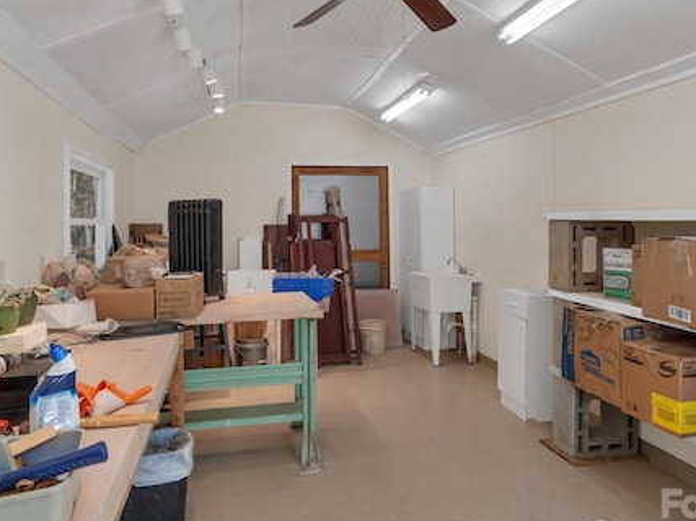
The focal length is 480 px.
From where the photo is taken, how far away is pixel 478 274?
5189mm

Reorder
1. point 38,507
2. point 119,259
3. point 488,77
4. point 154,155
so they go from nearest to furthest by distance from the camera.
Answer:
point 38,507
point 119,259
point 488,77
point 154,155

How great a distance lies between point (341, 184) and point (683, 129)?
360 cm

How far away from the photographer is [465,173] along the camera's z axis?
5327mm

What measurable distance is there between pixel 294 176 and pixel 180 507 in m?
4.05

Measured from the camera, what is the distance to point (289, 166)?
5695mm

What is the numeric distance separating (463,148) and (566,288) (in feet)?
8.46

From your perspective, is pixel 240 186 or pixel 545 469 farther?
pixel 240 186

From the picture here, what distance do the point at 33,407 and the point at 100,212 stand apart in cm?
348

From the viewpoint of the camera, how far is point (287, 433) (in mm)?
3471

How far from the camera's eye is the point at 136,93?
11.8ft

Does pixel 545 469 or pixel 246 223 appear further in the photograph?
pixel 246 223

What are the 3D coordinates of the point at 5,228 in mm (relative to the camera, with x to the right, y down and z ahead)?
(-1670, -156, 2222)

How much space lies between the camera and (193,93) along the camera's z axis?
4282mm

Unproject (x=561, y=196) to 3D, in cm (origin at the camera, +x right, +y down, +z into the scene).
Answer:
(164, -51, 390)

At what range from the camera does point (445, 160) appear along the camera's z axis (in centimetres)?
578

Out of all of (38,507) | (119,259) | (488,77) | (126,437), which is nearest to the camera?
(38,507)

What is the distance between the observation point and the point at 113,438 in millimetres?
1177

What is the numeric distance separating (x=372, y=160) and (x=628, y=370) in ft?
12.8

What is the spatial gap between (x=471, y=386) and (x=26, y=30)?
163 inches

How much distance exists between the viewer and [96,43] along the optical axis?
2544 mm

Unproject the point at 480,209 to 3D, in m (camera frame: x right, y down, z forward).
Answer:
(1.33, -0.54, 5.07)

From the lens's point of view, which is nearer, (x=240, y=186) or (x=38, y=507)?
(x=38, y=507)
